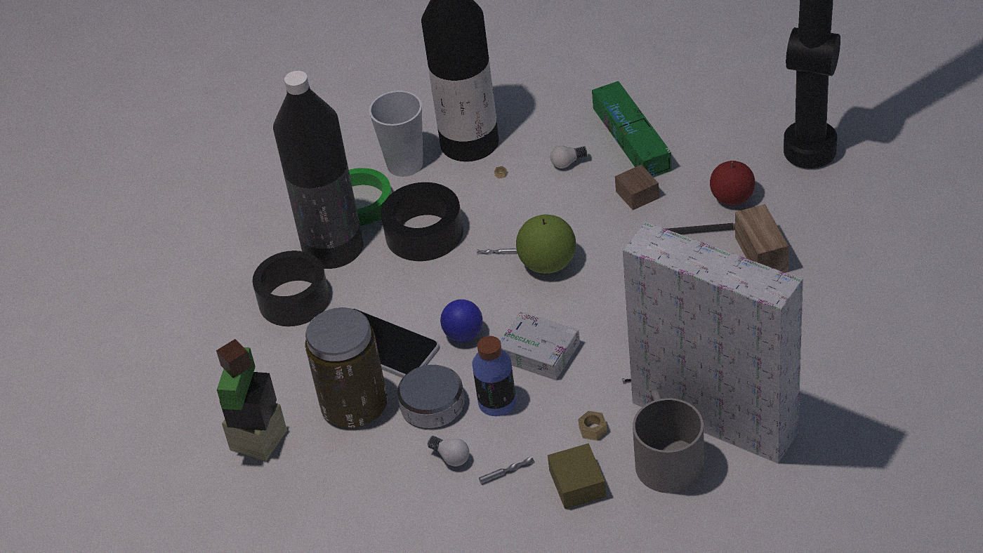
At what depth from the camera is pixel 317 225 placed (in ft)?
8.525

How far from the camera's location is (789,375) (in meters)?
2.256

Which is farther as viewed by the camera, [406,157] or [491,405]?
[406,157]

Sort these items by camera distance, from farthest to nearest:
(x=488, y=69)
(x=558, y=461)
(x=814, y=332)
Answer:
(x=488, y=69) → (x=814, y=332) → (x=558, y=461)

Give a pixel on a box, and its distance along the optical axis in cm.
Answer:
[540,344], 248.1 cm

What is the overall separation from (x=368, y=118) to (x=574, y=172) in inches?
13.59

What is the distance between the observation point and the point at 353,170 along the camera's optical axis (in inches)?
108.78

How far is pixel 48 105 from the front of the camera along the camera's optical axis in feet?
9.760

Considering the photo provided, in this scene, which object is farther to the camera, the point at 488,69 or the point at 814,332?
the point at 488,69

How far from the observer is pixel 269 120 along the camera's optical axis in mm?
2898

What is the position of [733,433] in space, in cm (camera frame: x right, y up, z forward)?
(30.1, -19.5, 235.2)

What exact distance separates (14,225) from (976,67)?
1448 mm

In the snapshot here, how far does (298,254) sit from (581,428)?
1.617 feet

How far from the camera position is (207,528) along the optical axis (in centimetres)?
235.6

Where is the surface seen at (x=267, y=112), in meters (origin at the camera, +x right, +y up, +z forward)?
(-0.345, 0.252, 2.911)

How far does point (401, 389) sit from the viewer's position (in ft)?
8.008

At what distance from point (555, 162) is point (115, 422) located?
0.731 meters

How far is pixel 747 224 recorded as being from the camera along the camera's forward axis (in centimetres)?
256.9
